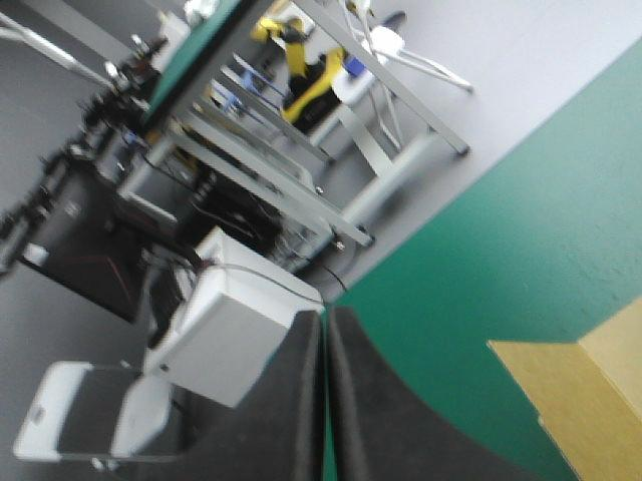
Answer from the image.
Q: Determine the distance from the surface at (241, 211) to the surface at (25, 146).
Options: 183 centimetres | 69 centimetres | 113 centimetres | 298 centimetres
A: 183 centimetres
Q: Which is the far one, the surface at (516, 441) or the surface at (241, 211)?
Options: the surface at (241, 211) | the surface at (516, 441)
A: the surface at (241, 211)
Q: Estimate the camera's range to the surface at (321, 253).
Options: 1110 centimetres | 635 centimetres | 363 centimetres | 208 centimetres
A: 208 centimetres
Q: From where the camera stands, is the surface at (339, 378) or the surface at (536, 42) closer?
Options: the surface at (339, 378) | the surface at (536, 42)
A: the surface at (339, 378)
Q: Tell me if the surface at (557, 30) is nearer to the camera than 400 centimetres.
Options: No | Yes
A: Yes
